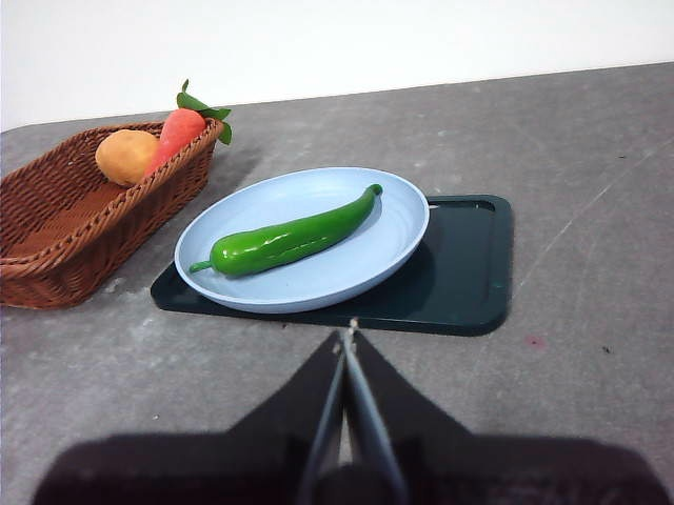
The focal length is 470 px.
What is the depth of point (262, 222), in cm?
42.2
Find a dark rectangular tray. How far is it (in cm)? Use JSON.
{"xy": [450, 289], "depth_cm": 32.2}
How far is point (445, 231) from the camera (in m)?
0.381
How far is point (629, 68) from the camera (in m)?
0.614
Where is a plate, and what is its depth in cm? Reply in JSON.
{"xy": [323, 279], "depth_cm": 35.0}
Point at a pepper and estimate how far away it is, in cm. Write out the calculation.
Location: (254, 251)
Endpoints: (283, 223), (296, 260)
Size in pixels = √((296 - 283)² + (260 - 223)²) = 39 px
True size ≈ 3.0 cm
Depth = focal length · true size / size in pixels = 470 · 3.0 / 39 = 36.2 cm
